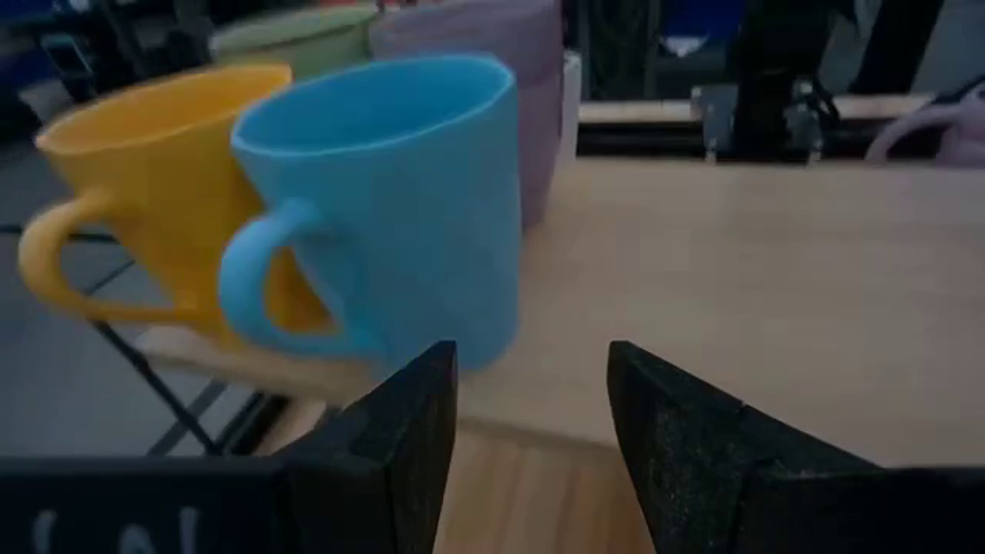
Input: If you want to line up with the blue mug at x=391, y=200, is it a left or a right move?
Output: left
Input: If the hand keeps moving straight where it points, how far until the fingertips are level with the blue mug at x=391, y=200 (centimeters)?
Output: approx. 3.3cm
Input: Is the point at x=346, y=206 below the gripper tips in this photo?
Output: no
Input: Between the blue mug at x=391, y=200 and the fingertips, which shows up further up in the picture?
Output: the blue mug at x=391, y=200
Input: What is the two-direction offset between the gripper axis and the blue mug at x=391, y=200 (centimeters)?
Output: 3.7cm left and 3.1cm up
